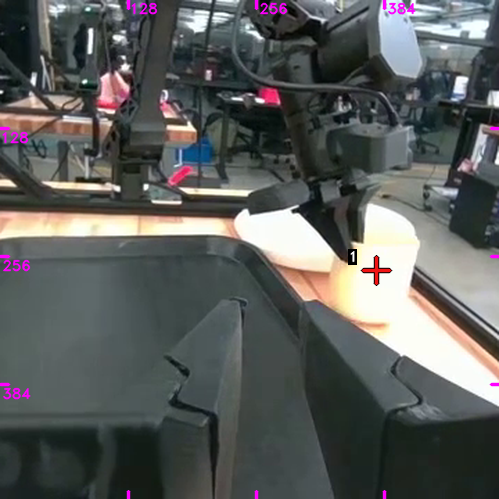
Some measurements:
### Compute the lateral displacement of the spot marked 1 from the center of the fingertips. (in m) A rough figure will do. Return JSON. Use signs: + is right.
{"right_m": 0.13}

